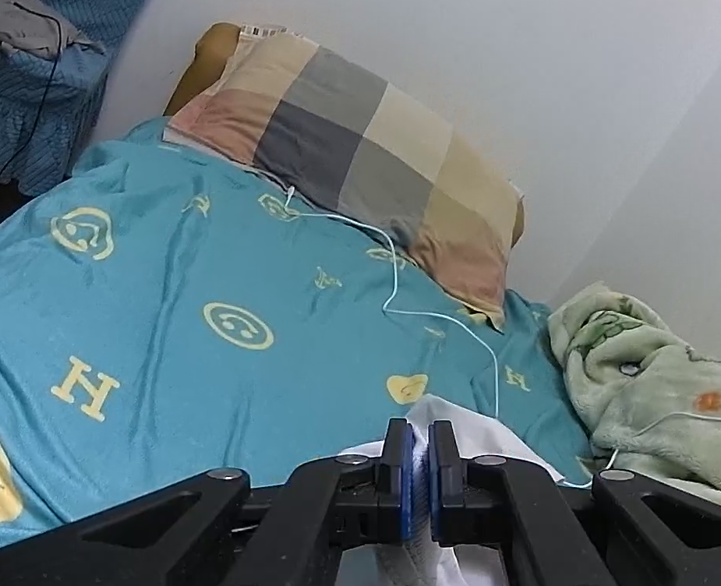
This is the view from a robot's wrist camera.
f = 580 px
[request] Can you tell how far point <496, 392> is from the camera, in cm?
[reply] 78.6 cm
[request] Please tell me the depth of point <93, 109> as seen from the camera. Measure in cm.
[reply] 109.3 cm
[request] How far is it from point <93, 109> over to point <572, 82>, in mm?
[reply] 1128 mm
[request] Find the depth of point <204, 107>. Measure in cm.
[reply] 98.8 cm
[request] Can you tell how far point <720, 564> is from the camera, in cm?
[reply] 5.8 cm
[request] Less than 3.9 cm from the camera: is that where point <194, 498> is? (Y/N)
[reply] N
